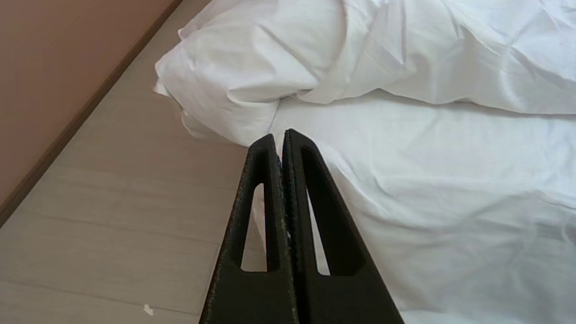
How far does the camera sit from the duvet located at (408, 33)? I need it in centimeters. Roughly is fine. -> 44 centimeters.
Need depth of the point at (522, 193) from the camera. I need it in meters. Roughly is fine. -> 0.46 meters.
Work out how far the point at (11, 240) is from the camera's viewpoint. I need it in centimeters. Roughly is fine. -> 96 centimeters.
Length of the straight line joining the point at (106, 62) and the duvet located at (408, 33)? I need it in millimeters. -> 1316 millimeters.
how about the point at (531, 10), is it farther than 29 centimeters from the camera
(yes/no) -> Yes.
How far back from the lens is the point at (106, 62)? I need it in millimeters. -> 1466 millimeters.
